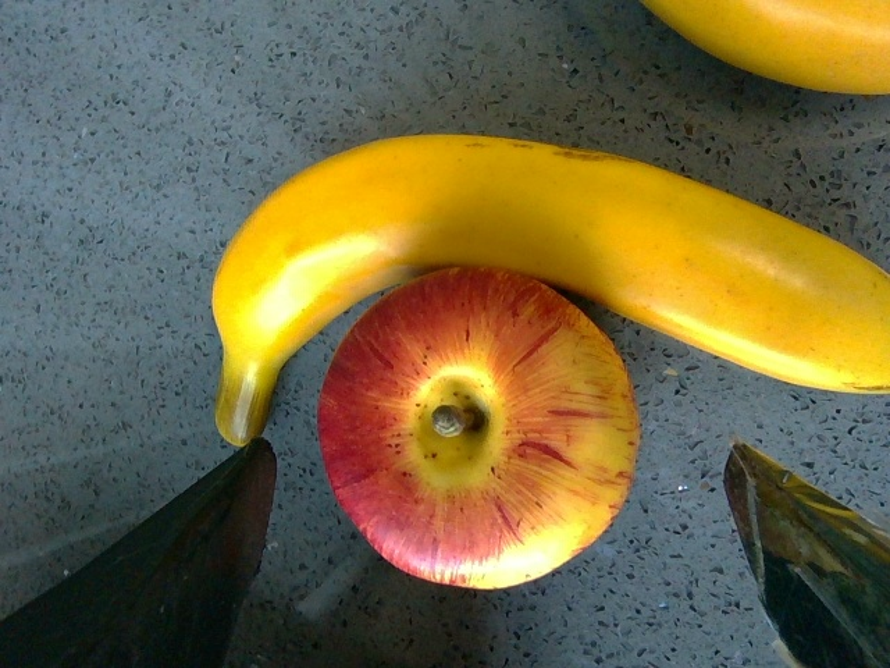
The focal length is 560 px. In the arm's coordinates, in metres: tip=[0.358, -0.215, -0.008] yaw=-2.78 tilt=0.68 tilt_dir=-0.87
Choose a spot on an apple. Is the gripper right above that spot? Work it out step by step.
Apple: at (473, 425)
Going straight down, the gripper lands at: (495, 456)
Gap right in the picture ≈ -0.005 m
Gap up in the picture ≈ 0.005 m
Picture right, in the arm's axes = (cos(yaw), sin(yaw)) = (cos(-2.78), sin(-2.78)) = (-0.935, -0.354)
Picture up, in the arm's axes = (-sin(yaw), cos(yaw)) = (0.354, -0.935)
Move = gap right * picture right + gap up * picture up = -0.005 * (-0.935, -0.354) + 0.005 * (0.354, -0.935) = (0.006, -0.003) m
Goal = tip + move = (0.358, -0.215) + (0.006, -0.003) = (0.364, -0.218) m
Length of the move = sqrt(0.006^2 + (-0.003)^2) = 0.007 m
Lined up (within 0.02 m)? 0.007 < 0.02, so yes
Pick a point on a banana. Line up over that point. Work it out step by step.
Banana: at (556, 237)
Going straight down, the gripper lands at: (495, 456)
Gap right in the picture ≈ 0.010 m
Gap up in the picture ≈ 0.047 m
Picture right, in the arm's axes = (cos(yaw), sin(yaw)) = (cos(-2.78), sin(-2.78)) = (-0.935, -0.354)
Picture up, in the arm's axes = (-sin(yaw), cos(yaw)) = (0.354, -0.935)
Move = gap right * picture right + gap up * picture up = 0.010 * (-0.935, -0.354) + 0.047 * (0.354, -0.935) = (0.007, -0.047) m
Goal = tip + move = (0.358, -0.215) + (0.007, -0.047) = (0.365, -0.262) m
Length of the move = sqrt(0.007^2 + (-0.047)^2) = 0.048 m
Already lined up (within 0.02 m)? 0.048 >= 0.02, so no
